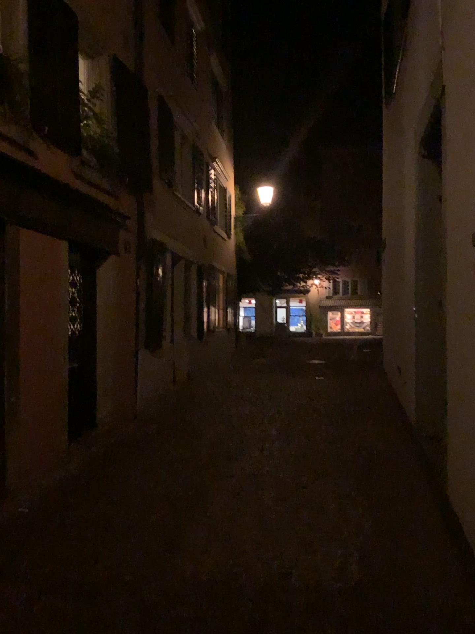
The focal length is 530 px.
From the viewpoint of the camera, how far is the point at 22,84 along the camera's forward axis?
388 centimetres

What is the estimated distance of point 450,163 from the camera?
3.43 m

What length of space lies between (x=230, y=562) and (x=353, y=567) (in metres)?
0.72

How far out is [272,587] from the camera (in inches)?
113

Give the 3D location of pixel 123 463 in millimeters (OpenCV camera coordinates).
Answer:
(-1058, 1434, 4957)

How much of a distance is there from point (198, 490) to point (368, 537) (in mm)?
1485

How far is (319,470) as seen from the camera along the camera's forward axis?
184 inches

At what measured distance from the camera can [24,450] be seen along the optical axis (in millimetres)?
4234

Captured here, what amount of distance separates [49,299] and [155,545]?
7.58 feet

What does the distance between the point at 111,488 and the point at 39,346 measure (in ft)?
4.33

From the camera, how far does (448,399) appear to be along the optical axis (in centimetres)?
351

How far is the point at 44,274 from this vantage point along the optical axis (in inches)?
179

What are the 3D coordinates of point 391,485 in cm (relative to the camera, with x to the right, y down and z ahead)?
(124, 141, 425)

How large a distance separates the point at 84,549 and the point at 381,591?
1.80 metres

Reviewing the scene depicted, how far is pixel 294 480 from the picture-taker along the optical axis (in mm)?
4465

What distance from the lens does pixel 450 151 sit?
11.3 ft

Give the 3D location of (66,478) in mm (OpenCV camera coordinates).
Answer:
(-1450, 1433, 4516)
